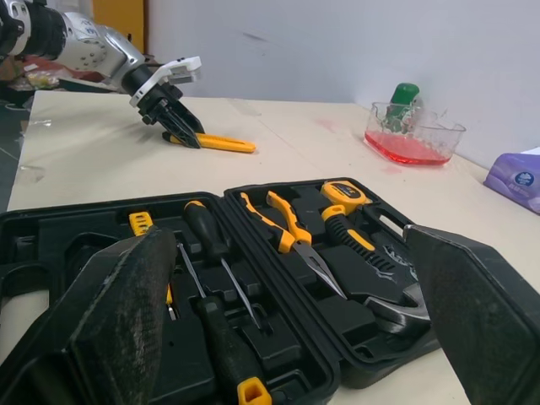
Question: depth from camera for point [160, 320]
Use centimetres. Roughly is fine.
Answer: 8 centimetres.

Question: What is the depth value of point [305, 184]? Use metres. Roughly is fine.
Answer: 0.40 metres.

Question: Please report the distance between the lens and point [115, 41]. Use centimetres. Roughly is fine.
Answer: 44 centimetres.

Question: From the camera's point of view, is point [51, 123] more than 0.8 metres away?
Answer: Nope.

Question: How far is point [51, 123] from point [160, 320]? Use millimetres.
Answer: 527 millimetres.

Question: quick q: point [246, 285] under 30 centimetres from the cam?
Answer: Yep.

